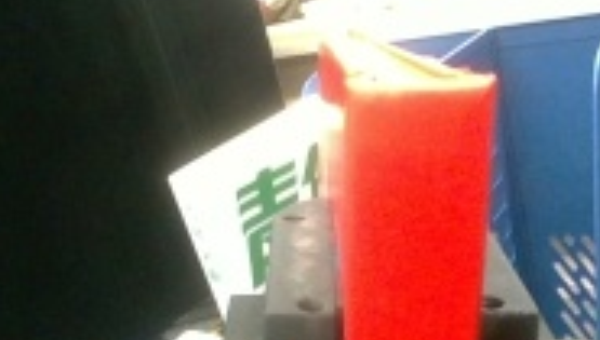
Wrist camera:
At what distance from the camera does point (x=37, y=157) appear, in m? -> 1.48 metres
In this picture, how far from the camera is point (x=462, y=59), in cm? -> 39 centimetres
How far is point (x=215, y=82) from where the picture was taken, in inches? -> 66 inches
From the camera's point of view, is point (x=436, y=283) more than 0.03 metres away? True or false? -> True
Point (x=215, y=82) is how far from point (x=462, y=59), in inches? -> 52 inches
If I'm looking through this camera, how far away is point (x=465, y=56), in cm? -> 39 centimetres
